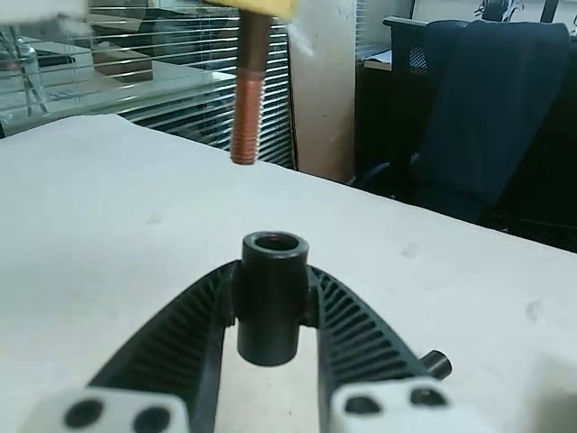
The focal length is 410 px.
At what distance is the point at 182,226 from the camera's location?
1.506 ft

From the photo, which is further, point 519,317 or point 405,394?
point 519,317

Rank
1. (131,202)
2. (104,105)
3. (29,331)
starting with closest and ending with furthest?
(29,331)
(131,202)
(104,105)

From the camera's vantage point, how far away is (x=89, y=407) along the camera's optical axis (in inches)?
2.87

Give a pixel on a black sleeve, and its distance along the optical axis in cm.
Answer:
[270,293], 12.7 cm

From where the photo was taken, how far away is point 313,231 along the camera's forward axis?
46.4cm

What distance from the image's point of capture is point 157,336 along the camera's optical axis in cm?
10.0

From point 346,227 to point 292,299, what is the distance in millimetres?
353

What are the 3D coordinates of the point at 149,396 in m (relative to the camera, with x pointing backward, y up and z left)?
(-0.078, -0.034, 0.028)

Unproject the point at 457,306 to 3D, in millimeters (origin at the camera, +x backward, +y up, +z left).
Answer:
(-351, -77, -139)

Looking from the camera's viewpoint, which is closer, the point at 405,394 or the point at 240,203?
the point at 405,394

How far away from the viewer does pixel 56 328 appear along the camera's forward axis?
0.32 m

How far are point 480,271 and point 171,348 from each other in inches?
14.59

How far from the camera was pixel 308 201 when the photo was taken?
53.1 cm

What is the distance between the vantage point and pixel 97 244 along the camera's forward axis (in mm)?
429

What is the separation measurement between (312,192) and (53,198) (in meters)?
0.33

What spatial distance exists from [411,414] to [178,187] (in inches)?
20.30

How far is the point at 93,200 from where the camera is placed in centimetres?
51.3
